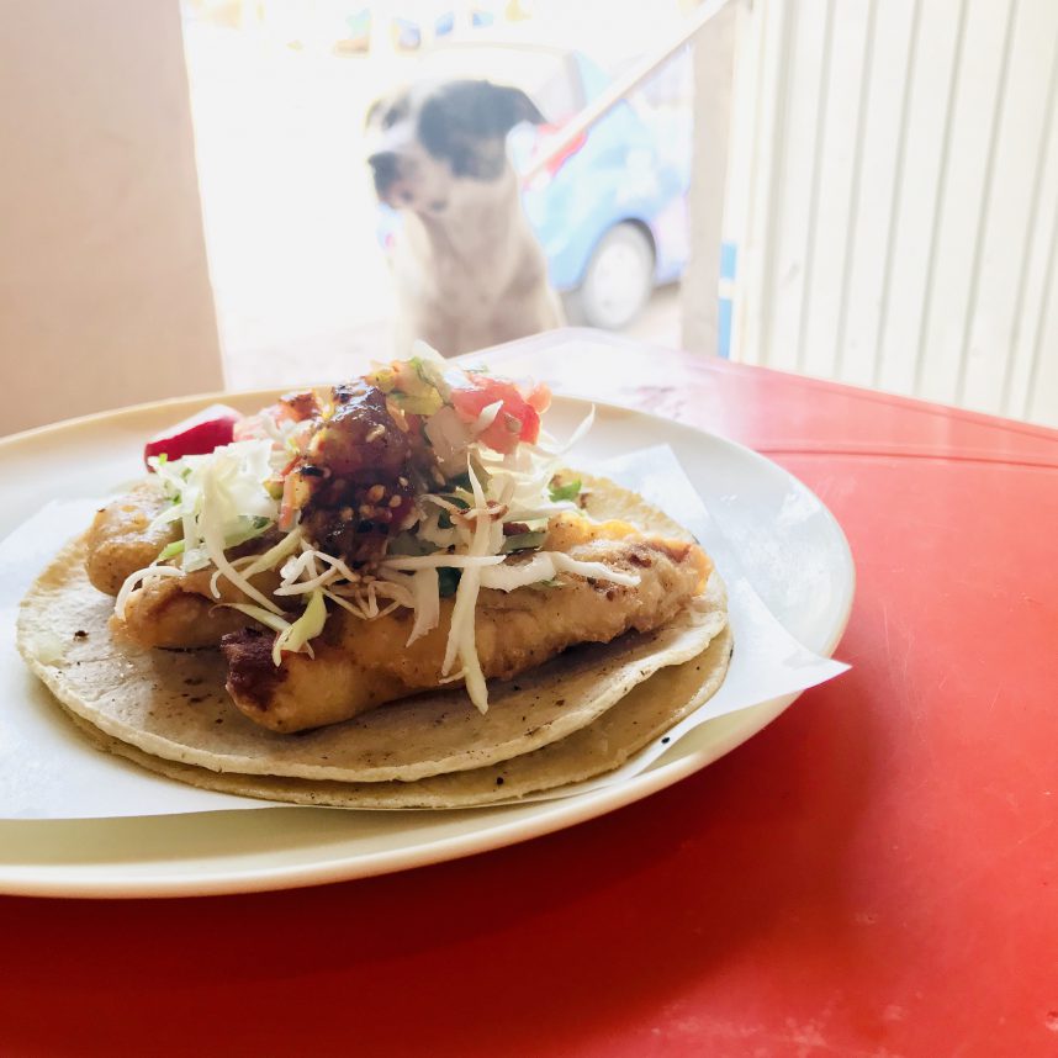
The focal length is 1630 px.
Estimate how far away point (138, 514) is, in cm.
38.9
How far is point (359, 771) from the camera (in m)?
0.309
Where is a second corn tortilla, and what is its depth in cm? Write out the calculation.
Pixel: (369, 740)
Opposite edges: (53, 691), (719, 681)
Size in the image = sqrt((719 - 53)^2 + (691 - 681)^2) = 666 px
Real size: about 13.7 cm
Depth = focal length * real size / size in the image = 1630 * 13.7 / 666 = 33.5 cm
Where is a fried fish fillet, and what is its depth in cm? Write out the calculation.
Pixel: (500, 630)
Opposite edges: (233, 701), (707, 560)
Size in the image = sqrt((707 - 233)^2 + (701 - 560)^2) = 495 px
Real size: about 10.3 cm
Depth = focal length * real size / size in the image = 1630 * 10.3 / 495 = 33.9 cm
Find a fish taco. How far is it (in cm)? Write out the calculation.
Pixel: (379, 601)
Opposite edges: (24, 606), (724, 601)
Size in the image = sqrt((724 - 24)^2 + (606 - 601)^2) = 700 px
Real size: about 14.9 cm
Depth = focal length * real size / size in the image = 1630 * 14.9 / 700 = 34.7 cm
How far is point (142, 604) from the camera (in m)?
0.354
